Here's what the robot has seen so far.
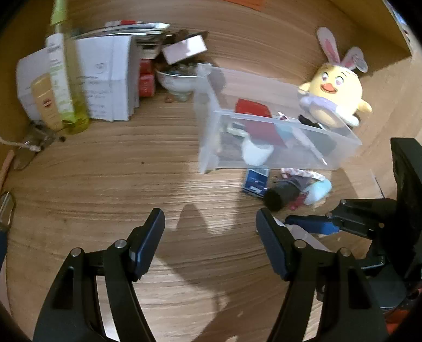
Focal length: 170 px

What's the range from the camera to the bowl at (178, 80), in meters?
0.246 m
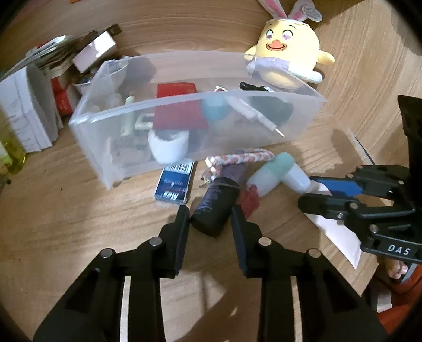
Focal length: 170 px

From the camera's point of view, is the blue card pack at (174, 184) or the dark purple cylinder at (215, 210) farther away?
the blue card pack
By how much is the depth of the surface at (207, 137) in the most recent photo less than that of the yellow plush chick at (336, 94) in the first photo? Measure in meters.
0.133 m
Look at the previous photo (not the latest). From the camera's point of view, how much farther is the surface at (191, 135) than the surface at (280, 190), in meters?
0.069 m
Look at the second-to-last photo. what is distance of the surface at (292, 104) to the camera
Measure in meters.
0.301 m
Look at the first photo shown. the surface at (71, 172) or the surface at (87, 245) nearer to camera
the surface at (87, 245)
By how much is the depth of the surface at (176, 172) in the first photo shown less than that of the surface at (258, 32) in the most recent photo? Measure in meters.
0.114 m
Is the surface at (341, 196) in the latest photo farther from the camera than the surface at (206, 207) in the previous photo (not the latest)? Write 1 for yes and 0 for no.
0
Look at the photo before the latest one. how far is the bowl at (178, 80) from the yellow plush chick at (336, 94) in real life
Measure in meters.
0.350 m
